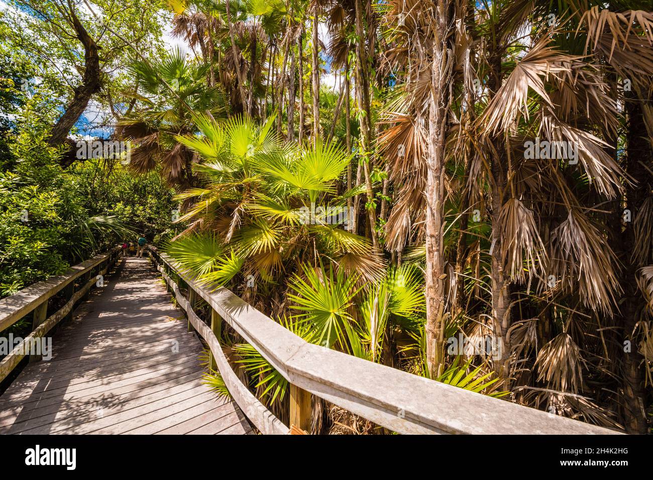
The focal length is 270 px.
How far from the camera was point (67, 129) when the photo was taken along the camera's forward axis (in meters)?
6.17

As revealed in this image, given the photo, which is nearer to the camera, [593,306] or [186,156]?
[593,306]

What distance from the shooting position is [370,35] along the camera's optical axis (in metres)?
3.66

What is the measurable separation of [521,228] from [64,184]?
6327 mm

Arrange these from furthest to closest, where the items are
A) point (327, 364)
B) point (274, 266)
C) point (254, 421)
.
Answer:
point (274, 266) → point (254, 421) → point (327, 364)

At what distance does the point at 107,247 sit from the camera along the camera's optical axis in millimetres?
8617

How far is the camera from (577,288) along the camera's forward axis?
2.19 meters

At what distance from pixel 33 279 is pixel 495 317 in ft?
17.3

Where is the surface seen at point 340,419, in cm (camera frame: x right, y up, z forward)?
(14, -170, 252)

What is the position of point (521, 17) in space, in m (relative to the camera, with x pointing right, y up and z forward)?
(1.53, 1.74, 2.09)

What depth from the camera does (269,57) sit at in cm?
636

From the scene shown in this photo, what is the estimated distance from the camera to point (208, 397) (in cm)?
242

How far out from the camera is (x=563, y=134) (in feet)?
5.86

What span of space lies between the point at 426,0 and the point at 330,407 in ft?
11.9

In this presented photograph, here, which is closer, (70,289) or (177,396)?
(177,396)

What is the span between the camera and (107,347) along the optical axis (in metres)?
3.43

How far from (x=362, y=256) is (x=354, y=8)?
3502 millimetres

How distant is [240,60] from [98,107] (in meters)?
6.79

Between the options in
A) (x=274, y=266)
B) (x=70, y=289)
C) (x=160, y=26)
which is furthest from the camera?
(x=160, y=26)

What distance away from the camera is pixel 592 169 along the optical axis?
1675mm

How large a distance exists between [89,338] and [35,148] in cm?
294

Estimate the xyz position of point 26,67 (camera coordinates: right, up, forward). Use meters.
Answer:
(-6.69, 3.85, 5.93)

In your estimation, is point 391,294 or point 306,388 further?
point 391,294
